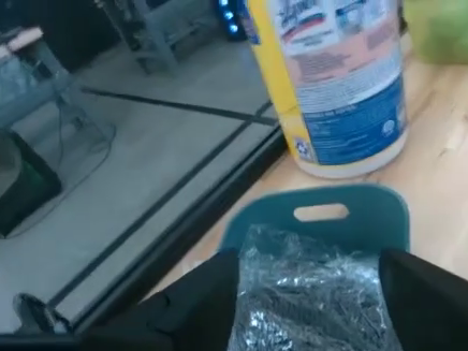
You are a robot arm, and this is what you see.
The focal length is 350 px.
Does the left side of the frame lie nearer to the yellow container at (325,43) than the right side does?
no
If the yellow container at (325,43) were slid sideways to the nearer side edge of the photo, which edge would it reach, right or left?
right
